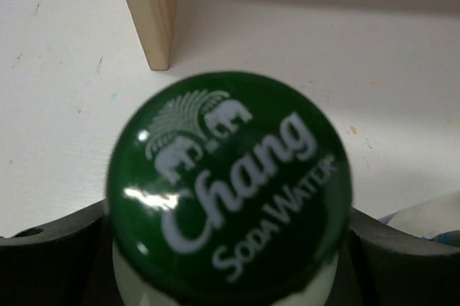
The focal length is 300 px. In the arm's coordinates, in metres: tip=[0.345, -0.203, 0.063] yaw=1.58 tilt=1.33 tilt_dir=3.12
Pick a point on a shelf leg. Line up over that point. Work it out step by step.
Shelf leg: at (152, 15)
Spot straight below the gripper: (224, 205)
Error right in the image ≈ -0.053 m
Error up in the image ≈ 0.108 m
Image right, in the arm's axes = (cos(yaw), sin(yaw)) = (cos(1.58), sin(1.58)) = (-0.009, 1.000)
Image up, in the arm's axes = (-sin(yaw), cos(yaw)) = (-1.000, -0.009)
Move = error right · image right + error up · image up = -0.053 · (-0.009, 1.000) + 0.108 · (-1.000, -0.009) = (-0.108, -0.054) m
Goal = tip + move = (0.345, -0.203) + (-0.108, -0.054) = (0.237, -0.257) m
Distance to move = √((-0.108)² + (-0.054)²) = 0.121 m
Lined up before moving (within 0.02 m)? 0.121 ≥ 0.02, so no
